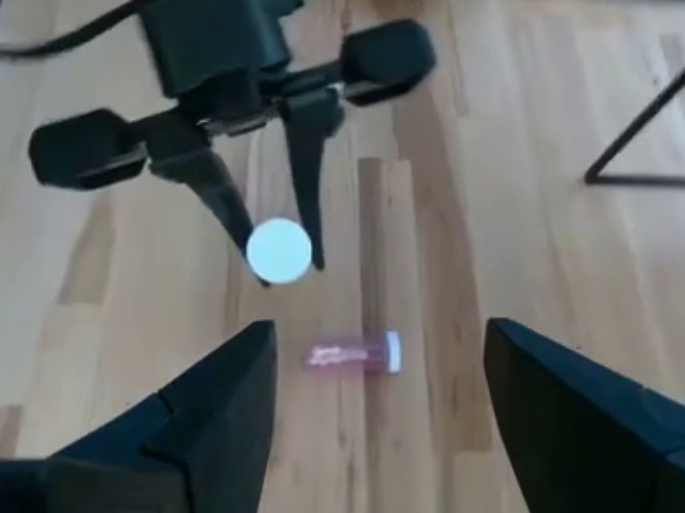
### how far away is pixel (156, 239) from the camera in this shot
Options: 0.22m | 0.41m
0.41m

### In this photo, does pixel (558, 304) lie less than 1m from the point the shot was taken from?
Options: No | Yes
Yes

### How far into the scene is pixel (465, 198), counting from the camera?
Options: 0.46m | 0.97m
0.46m

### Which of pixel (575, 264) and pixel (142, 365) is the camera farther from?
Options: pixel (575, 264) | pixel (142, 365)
pixel (575, 264)

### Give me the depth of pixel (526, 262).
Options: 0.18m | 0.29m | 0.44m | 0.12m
0.44m

